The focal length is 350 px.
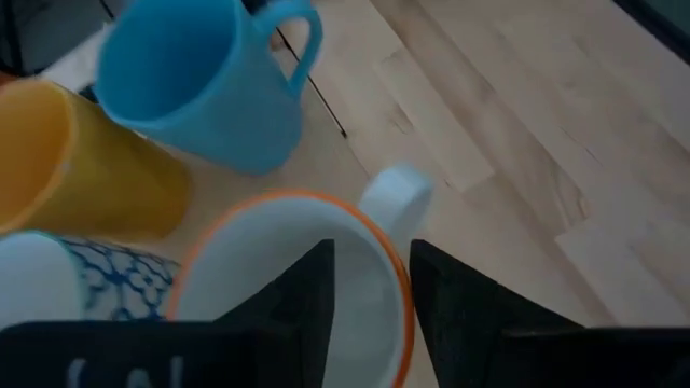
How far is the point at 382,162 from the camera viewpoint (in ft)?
1.268

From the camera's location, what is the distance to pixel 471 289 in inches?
2.82

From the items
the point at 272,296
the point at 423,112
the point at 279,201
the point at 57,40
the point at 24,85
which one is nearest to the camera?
the point at 272,296

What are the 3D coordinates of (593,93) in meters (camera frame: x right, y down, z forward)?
(0.247, -0.104, 0.347)

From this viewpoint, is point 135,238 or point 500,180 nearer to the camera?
point 135,238

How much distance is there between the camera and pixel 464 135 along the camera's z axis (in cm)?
37.0

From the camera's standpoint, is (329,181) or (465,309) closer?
(465,309)

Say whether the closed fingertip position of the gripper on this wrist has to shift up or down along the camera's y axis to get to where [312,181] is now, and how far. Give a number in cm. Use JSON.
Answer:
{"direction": "up", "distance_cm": 2.9}

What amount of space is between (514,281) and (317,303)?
29.9 cm

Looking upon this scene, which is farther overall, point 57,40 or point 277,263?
point 57,40

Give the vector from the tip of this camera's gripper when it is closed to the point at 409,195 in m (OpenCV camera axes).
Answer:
(0.012, -0.019, 0.016)

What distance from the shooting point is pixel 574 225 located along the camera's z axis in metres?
0.320

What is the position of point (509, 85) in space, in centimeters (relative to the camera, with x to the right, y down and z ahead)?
(17.4, -11.9, 37.3)

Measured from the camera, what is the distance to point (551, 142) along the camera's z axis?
1.132 feet

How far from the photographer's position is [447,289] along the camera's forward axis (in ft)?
0.253

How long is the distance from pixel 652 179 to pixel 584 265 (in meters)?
0.101

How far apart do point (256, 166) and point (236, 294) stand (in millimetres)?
122

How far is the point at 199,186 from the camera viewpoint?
26.4cm

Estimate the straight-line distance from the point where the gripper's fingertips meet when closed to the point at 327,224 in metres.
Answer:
0.025

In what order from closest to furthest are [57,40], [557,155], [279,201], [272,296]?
1. [272,296]
2. [279,201]
3. [557,155]
4. [57,40]

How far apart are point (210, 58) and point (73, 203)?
0.399 ft

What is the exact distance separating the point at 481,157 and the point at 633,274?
164 mm

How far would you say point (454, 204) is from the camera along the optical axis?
0.354m

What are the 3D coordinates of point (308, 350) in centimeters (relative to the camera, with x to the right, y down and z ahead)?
(-0.7, 2.9, 6.6)

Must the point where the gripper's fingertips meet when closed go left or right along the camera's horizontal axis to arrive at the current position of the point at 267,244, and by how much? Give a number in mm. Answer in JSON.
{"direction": "left", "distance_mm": 40}

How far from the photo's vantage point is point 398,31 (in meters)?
0.429

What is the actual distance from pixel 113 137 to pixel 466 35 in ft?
1.224
